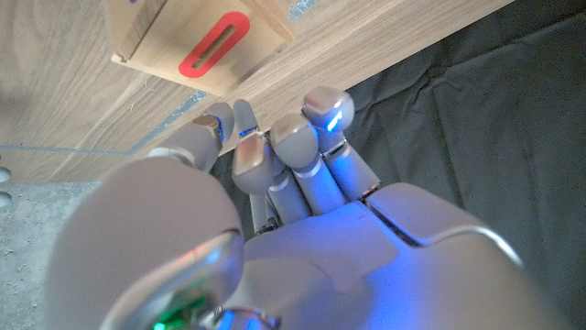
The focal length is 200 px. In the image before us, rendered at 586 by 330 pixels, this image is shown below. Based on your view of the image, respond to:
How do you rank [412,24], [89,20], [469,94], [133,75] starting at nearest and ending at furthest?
[89,20]
[133,75]
[412,24]
[469,94]

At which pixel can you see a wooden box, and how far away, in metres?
(198,37), 0.129 metres

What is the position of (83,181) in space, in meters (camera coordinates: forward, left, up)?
(0.492, 0.494, -0.026)

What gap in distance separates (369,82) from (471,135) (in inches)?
8.50

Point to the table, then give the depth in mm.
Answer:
[82, 119], 283 mm

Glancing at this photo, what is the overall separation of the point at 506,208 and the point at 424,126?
0.18 metres

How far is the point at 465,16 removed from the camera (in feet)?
1.13

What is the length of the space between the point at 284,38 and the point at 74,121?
0.32 meters

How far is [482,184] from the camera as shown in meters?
0.37

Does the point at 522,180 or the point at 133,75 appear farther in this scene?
the point at 522,180

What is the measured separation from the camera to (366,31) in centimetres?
30.7

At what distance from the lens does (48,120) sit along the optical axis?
0.881 feet

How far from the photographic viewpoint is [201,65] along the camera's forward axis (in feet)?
0.50

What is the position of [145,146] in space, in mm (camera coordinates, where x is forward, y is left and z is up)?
(393, 276, 42)

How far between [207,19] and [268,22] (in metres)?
0.04

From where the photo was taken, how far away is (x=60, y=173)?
422 mm

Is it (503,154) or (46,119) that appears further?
(503,154)

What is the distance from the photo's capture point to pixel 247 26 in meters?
0.13

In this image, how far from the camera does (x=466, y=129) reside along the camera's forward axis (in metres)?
0.38
